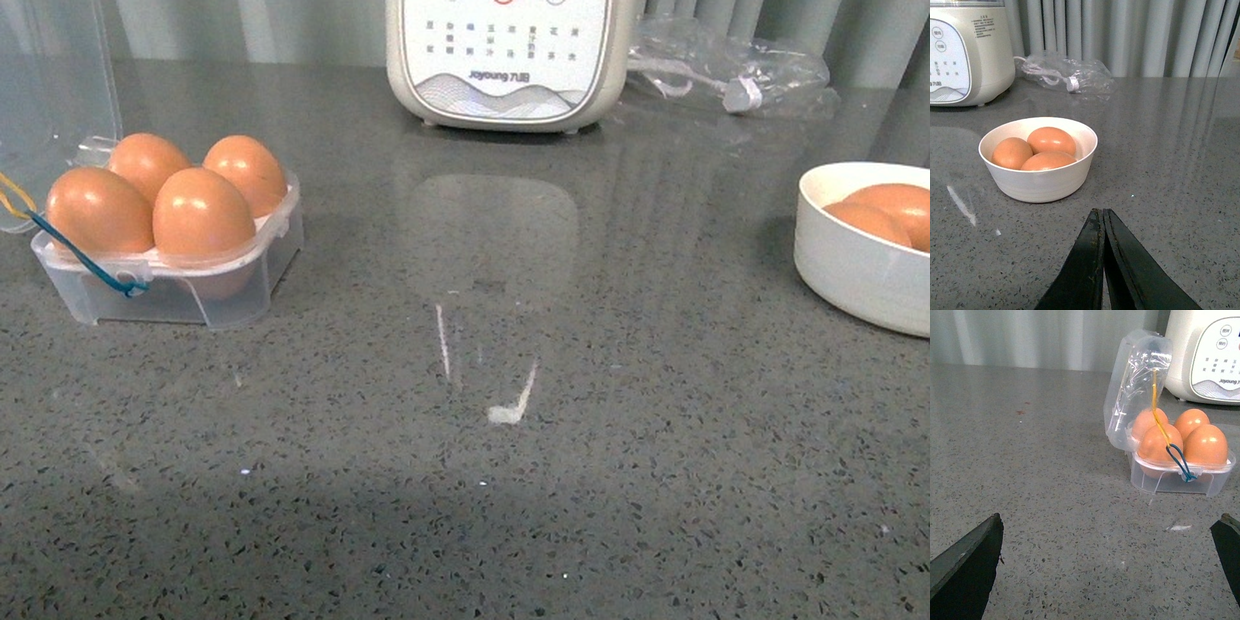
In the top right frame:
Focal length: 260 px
Given 0.38 meters, is the bowl at (x=1038, y=183) nearer the camera than that? Yes or no?
yes
For this image, is point (x=945, y=103) less than 0.21 meters away from the camera? Yes or no?
no
How far away from the viewer does point (x=1087, y=243) sit? Tell me briefly.
Point (x=1087, y=243) sits 0.077 meters from the camera.
distance camera point (x=1107, y=95)
Tell me briefly.
Point (x=1107, y=95) lies at roughly 0.549 meters from the camera.
Which has the lower depth value, point (x=1001, y=144) or point (x=935, y=110)? Tell me briefly.
Comparing point (x=1001, y=144) with point (x=935, y=110), the nearer to the camera is point (x=1001, y=144).
Say whether point (x=1233, y=219) is located less than 0.1 meters from the camera that shot this. Yes or no?
no
So how far is point (x=935, y=110) from the bowl at (x=1038, y=183)? Tell me briefly.
The distance separating point (x=935, y=110) and the bowl at (x=1038, y=183) is roughly 0.353 meters.
